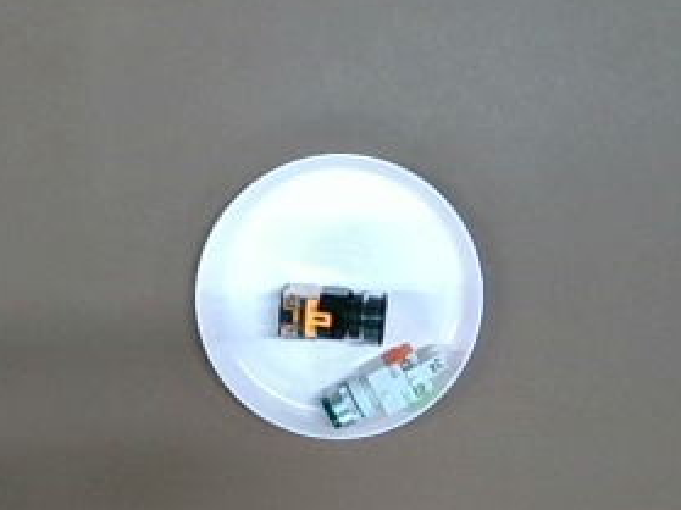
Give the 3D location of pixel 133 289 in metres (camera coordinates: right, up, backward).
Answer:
(-0.138, -0.023, -0.618)

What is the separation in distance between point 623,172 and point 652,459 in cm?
19.4

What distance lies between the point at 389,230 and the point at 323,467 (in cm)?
16.5

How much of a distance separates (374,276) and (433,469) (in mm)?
137

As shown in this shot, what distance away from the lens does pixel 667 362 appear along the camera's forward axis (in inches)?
25.18

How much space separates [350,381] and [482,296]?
0.331 ft

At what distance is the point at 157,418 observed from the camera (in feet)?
2.05

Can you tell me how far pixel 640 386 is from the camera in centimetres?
64.0

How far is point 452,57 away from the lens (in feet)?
2.03

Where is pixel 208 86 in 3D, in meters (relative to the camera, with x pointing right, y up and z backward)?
(-0.086, 0.108, -0.611)

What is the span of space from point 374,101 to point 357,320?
0.14m

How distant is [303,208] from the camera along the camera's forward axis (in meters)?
0.62

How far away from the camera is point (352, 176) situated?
61.5 cm

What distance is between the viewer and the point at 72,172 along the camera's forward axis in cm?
61.0

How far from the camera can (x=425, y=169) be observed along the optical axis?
62.3 cm

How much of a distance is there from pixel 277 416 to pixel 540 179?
230 millimetres

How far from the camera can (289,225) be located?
2.027ft

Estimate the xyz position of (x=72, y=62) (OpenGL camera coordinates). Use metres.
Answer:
(-0.174, 0.124, -0.605)
